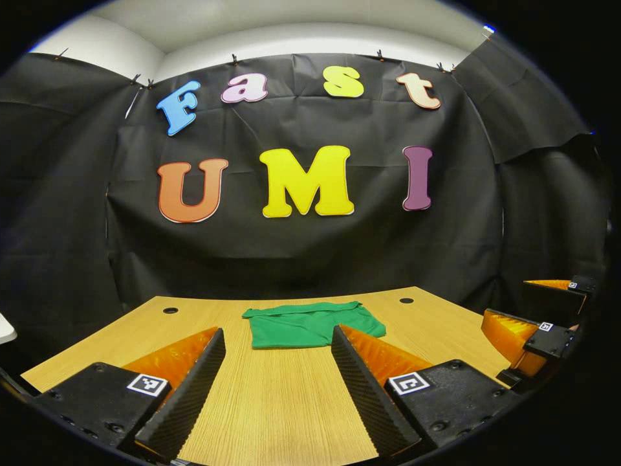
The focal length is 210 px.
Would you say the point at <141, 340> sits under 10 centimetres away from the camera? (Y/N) N
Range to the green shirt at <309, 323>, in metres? That's 0.515 metres.
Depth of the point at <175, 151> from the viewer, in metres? The camera is 0.664 metres from the point at <175, 151>.
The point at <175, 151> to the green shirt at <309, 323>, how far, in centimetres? I'd say 88.4 centimetres.
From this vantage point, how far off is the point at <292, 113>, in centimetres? Somewhere near 71.3 centimetres.
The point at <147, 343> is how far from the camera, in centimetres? It's about 31.8 centimetres away.
